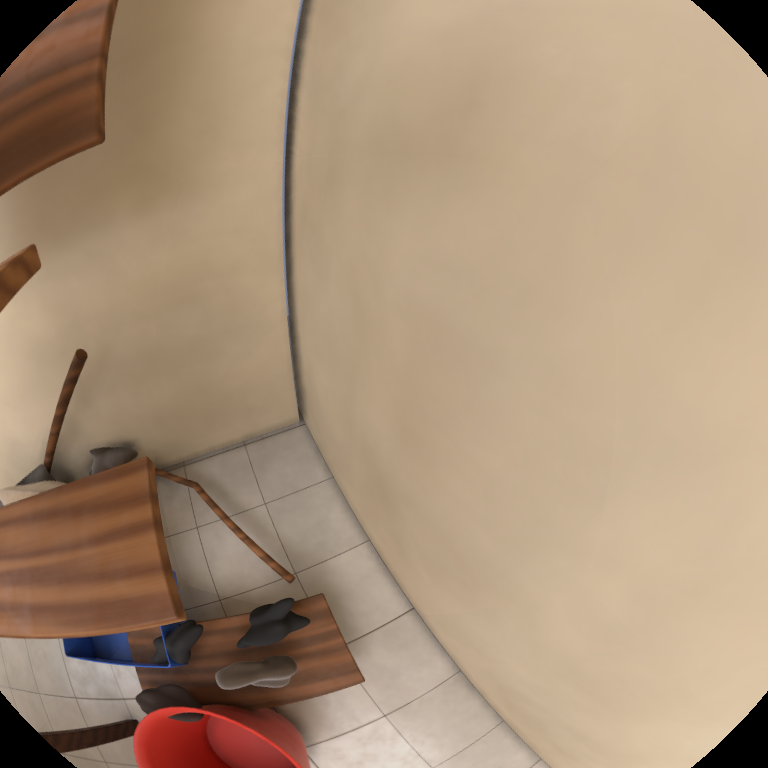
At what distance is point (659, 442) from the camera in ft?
0.418

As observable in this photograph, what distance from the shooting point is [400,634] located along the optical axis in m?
0.635

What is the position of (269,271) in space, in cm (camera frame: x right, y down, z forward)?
(-29.4, -28.9, 68.5)

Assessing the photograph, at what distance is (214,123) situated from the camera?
364mm

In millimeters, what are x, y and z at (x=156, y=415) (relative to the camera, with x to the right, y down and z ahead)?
(-720, 100, 742)

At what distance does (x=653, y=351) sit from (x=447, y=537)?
0.386 m

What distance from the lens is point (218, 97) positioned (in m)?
0.325

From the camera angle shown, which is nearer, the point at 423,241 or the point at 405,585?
the point at 423,241

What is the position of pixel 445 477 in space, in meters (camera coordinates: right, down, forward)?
(0.080, 0.121, 0.366)

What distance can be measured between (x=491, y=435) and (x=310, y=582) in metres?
0.770

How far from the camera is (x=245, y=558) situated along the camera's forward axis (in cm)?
73.5

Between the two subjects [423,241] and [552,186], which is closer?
[552,186]

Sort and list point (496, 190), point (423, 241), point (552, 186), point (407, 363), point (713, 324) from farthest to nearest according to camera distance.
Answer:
point (407, 363), point (423, 241), point (496, 190), point (552, 186), point (713, 324)

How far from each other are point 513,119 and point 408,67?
0.158 m

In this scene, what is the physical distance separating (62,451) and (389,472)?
110.2 cm

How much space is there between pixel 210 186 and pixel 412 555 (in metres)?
0.910

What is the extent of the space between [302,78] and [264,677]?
1.217m

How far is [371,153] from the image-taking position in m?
0.286

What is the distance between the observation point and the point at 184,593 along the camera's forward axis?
59.8 centimetres

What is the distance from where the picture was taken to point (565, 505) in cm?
20.7

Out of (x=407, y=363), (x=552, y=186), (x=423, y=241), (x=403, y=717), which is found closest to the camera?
(x=552, y=186)

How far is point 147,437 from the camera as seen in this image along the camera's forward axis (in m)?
0.765

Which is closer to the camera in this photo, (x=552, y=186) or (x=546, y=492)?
(x=552, y=186)
